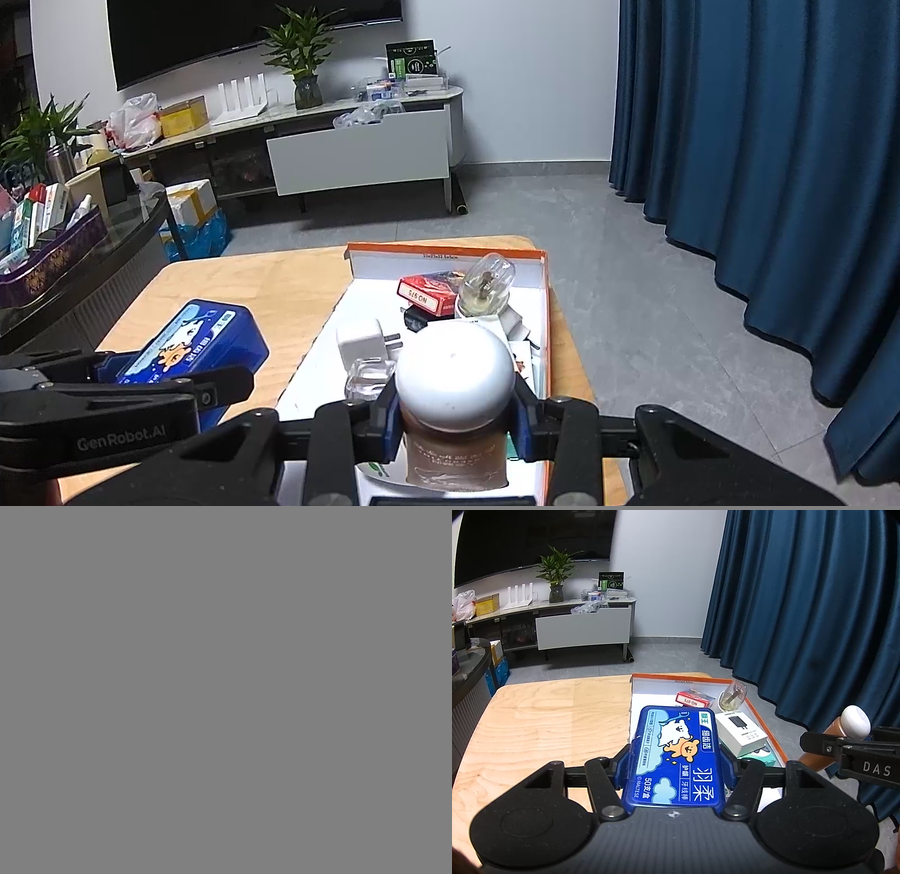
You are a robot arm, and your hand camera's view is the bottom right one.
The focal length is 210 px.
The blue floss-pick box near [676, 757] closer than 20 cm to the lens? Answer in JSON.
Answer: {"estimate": true}
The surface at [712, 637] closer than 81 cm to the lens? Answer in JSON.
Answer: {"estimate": false}
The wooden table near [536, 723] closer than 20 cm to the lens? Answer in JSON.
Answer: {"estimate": false}
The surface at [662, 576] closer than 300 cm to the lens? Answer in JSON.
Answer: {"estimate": true}
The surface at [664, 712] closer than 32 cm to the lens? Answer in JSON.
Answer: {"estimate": true}
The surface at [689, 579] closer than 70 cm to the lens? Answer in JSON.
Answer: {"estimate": false}
